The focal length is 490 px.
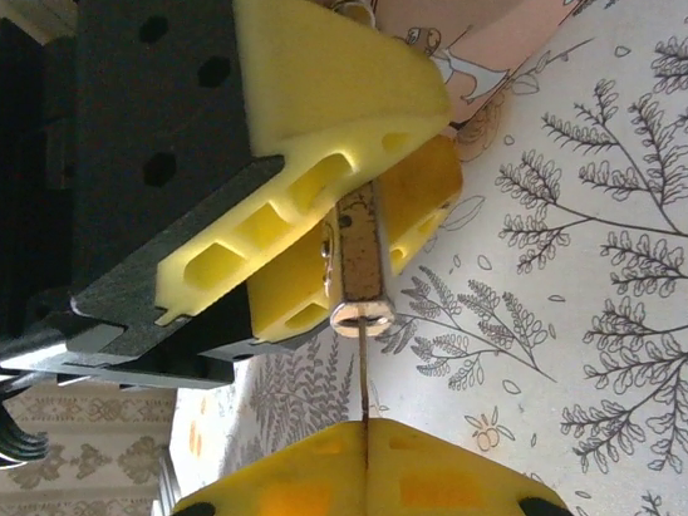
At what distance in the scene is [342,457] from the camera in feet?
0.247

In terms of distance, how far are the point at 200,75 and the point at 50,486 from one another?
762mm

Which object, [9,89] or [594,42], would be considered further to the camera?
[594,42]

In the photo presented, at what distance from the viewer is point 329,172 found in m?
0.083

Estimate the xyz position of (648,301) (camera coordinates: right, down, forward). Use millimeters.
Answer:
(63, 9, 99)

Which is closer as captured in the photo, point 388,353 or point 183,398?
point 388,353

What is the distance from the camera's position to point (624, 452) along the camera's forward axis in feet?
0.324

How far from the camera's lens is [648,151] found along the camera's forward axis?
0.339 feet

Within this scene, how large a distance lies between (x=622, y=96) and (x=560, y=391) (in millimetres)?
71

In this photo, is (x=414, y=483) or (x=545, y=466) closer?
(x=414, y=483)

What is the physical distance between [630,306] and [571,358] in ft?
0.063

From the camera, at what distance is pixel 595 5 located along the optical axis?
0.398 ft

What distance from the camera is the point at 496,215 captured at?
0.144 metres

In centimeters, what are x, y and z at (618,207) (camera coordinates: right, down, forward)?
(6.2, -1.1, 10.8)

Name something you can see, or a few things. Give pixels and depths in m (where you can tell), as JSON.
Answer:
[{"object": "thin key", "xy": [364, 384]}, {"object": "floral table", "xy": [605, 273], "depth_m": 0.109}, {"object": "brass padlock", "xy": [358, 260], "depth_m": 0.085}]

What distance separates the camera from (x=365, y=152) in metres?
0.083

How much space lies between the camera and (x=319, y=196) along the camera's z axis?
8.6 cm

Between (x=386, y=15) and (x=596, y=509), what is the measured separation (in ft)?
0.407
